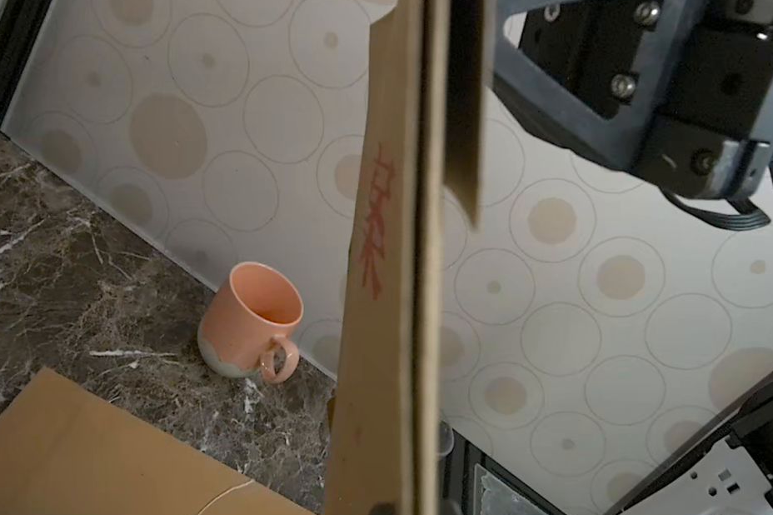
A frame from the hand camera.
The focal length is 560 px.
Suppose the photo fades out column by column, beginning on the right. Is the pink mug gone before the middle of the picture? no
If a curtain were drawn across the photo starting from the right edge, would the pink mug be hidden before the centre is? no
